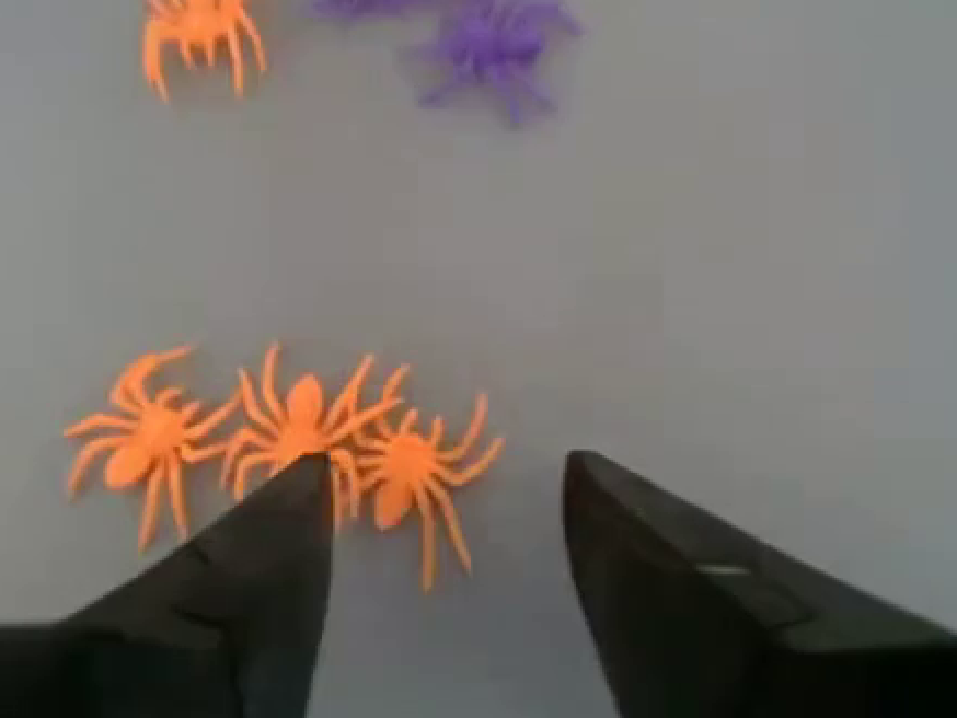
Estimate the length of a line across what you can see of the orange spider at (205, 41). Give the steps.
Actual size: about 2.4 cm
Edge pixels: (143, 41), (261, 41)
Apparent size = 261 - 143 = 118 px
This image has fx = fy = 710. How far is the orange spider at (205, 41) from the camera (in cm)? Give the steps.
Depth = focal length * actual size / apparent size = 710 * 2.4 / 118 = 14.4 cm
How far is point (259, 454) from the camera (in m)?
0.123
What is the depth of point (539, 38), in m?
0.134
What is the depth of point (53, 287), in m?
0.133
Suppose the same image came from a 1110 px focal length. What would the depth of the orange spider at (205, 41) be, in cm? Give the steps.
Depth = focal length * actual size / apparent size = 1110 * 2.4 / 118 = 22.6 cm
